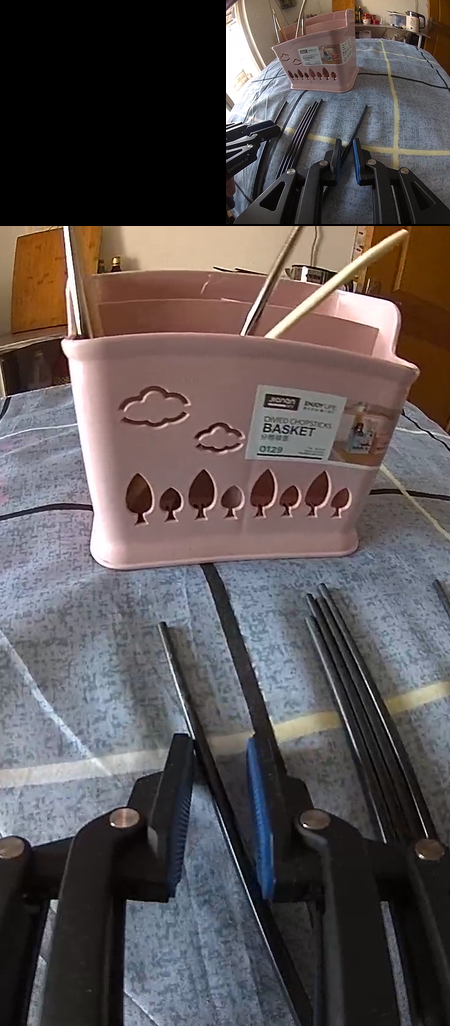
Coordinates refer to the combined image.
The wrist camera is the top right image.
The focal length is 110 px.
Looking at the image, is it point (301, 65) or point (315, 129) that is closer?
point (315, 129)

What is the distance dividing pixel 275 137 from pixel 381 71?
0.242m

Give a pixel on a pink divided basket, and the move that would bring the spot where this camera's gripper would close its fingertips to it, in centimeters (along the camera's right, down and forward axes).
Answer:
(321, 69), offset (-3.9, -11.2, 3.7)

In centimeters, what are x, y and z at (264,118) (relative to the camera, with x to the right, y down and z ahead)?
(-15.5, 1.2, 18.4)

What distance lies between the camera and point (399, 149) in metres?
0.105

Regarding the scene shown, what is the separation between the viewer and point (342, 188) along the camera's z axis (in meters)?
0.093

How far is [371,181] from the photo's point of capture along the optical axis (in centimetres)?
6.2

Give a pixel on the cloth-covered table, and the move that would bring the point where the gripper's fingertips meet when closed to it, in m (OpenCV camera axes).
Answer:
(415,107), offset (0.111, -0.050, 0.007)

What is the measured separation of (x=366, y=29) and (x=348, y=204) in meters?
1.528

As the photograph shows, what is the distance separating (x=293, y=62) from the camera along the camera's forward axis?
0.167 m

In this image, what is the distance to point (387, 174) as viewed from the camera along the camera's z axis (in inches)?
2.32

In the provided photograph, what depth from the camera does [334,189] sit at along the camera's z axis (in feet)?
0.307

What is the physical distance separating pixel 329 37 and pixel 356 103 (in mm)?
106

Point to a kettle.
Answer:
(414,22)

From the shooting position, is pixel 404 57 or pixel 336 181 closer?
pixel 336 181

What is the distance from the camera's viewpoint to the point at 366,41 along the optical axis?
353 millimetres

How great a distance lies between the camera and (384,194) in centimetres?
4.3

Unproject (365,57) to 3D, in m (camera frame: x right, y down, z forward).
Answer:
(0.073, -0.155, 0.262)

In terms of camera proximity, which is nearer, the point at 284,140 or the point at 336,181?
the point at 336,181

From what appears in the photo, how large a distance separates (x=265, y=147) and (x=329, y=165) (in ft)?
0.441
